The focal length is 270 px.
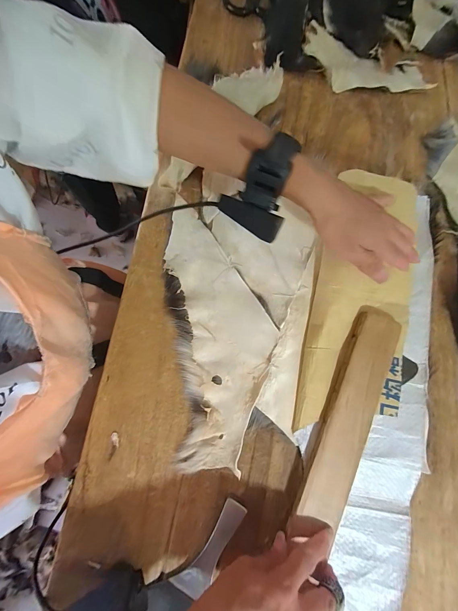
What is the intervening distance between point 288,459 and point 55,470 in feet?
1.016

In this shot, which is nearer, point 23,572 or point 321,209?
point 321,209

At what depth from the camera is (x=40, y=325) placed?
0.233m

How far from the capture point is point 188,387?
0.988ft

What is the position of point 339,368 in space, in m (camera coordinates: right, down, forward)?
(0.125, 0.072, 0.309)

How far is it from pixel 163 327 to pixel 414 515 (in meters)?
0.345

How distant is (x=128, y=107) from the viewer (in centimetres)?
21.8

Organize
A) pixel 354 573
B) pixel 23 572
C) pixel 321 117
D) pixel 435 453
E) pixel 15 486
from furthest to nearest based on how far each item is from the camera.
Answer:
1. pixel 23 572
2. pixel 321 117
3. pixel 435 453
4. pixel 354 573
5. pixel 15 486

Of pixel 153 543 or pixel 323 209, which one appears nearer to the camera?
pixel 323 209

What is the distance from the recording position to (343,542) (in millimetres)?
282

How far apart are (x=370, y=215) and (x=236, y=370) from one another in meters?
0.211

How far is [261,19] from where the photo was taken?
1.443ft

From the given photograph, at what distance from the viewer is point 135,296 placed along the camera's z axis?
0.343 metres

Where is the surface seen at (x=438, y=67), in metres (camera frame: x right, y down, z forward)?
(0.339, -0.387, 0.441)

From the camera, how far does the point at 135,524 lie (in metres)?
0.286

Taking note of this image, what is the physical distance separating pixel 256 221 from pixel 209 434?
236 mm

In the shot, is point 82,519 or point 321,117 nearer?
point 82,519

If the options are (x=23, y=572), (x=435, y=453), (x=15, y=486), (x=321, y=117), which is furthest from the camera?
(x=23, y=572)

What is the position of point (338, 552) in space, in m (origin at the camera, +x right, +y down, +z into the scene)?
(0.112, 0.254, 0.279)

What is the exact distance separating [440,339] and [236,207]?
0.298 metres

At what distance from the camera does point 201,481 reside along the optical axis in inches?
11.69

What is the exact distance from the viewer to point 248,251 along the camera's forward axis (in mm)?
349

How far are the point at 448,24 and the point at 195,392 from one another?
0.694m
